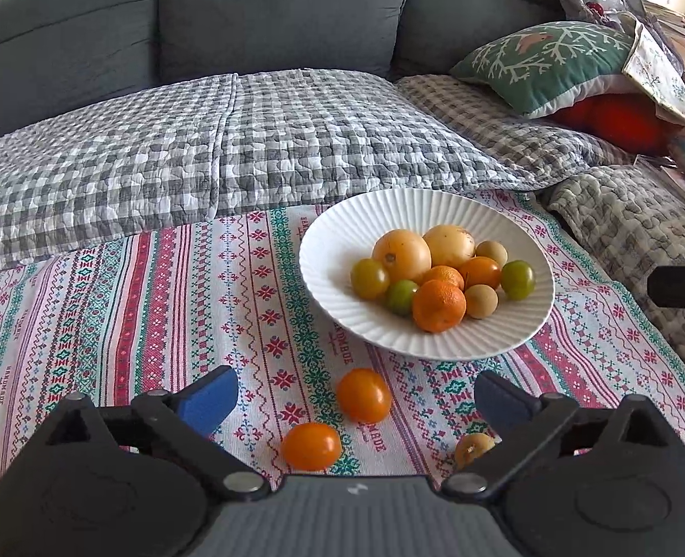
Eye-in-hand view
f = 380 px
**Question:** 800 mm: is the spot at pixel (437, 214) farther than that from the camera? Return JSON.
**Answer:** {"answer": false}

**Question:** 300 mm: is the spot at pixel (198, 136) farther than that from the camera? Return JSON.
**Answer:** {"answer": true}

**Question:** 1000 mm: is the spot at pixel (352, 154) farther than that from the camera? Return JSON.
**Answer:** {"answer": false}

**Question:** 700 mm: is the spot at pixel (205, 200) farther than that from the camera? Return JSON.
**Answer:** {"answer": false}

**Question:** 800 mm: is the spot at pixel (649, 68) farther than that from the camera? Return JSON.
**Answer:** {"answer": false}

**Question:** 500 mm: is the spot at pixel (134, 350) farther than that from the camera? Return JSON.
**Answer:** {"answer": false}

